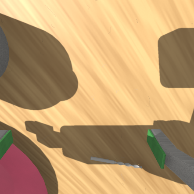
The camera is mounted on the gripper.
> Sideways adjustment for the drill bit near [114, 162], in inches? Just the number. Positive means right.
1.3
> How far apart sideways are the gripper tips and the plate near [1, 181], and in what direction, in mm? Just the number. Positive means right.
-88
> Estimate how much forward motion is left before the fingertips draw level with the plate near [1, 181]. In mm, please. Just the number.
24
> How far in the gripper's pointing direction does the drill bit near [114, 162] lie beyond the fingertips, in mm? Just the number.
24
